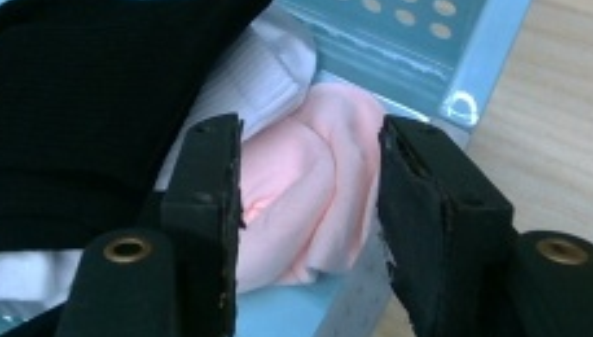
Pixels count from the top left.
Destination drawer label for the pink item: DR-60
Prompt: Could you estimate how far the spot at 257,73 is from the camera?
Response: 21.7 cm

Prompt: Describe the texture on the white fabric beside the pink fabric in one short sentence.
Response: It has fine ribbed lines running along it.

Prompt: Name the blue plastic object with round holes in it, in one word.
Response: Basket

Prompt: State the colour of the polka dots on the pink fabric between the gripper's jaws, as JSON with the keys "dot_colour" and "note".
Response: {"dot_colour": null, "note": "The pink fabric is plain and has no polka dots."}

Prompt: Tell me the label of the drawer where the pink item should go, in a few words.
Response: Drawer DR-60

